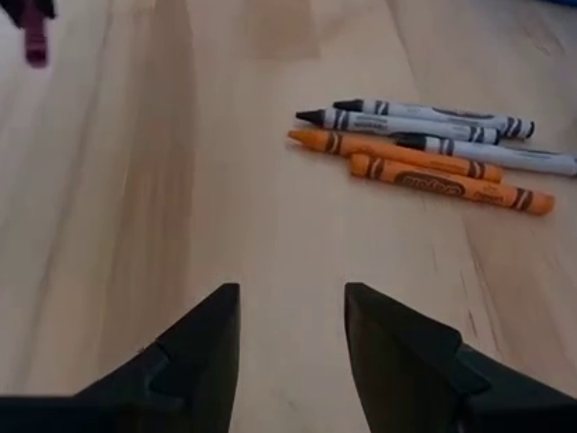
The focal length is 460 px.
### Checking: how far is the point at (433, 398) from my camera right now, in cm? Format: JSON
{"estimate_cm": 6.7}

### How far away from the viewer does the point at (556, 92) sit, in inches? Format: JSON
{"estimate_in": 9.7}

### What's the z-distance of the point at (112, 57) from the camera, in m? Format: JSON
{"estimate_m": 0.235}

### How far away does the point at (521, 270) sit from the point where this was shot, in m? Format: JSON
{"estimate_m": 0.180}

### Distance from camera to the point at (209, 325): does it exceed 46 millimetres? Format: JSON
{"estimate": true}

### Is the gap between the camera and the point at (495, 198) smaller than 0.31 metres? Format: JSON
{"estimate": true}

